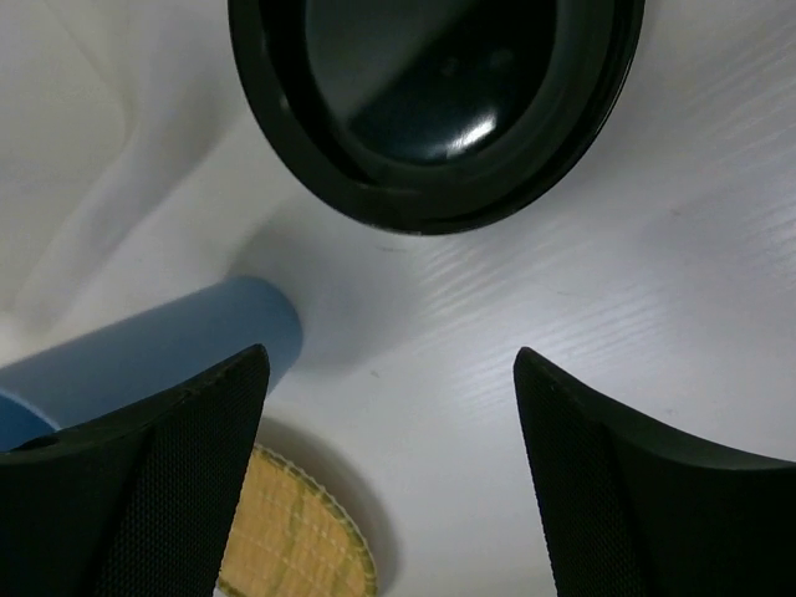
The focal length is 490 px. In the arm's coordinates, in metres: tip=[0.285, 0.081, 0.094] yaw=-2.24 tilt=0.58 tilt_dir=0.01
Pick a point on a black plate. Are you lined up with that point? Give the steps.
Black plate: at (429, 117)
Going straight down, the gripper lands at: (466, 268)
Gap right in the picture ≈ -0.015 m
Gap up in the picture ≈ 0.064 m
Picture right, in the arm's axes = (cos(yaw), sin(yaw)) = (cos(-2.24), sin(-2.24)) = (-0.620, -0.784)
Picture up, in the arm's axes = (-sin(yaw), cos(yaw)) = (0.784, -0.620)
Move = gap right × picture right + gap up × picture up = -0.015 × (-0.620, -0.784) + 0.064 × (0.784, -0.620) = (0.059, -0.028) m
New position = tip + move = (0.285, 0.081) + (0.059, -0.028) = (0.344, 0.053) m
Length of the move = √(0.059² + (-0.028)²) = 0.065 m
Lined up (within 0.02 m)? 0.065 ≥ 0.02, so no
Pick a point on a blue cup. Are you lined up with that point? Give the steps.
Blue cup: at (81, 379)
Going straight down, the gripper lands at: (466, 268)
Gap right in the picture ≈ -0.098 m
Gap up in the picture ≈ -0.014 m
Picture right, in the arm's axes = (cos(yaw), sin(yaw)) = (cos(-2.24), sin(-2.24)) = (-0.620, -0.784)
Picture up, in the arm's axes = (-sin(yaw), cos(yaw)) = (0.784, -0.620)
Move = gap right × picture right + gap up × picture up = -0.098 × (-0.620, -0.784) + (-0.014) × (0.784, -0.620) = (0.050, 0.086) m
New position = tip + move = (0.285, 0.081) + (0.050, 0.086) = (0.335, 0.167) m
Length of the move = √(0.050² + 0.086²) = 0.099 m
Lined up (within 0.02 m)? 0.099 ≥ 0.02, so no
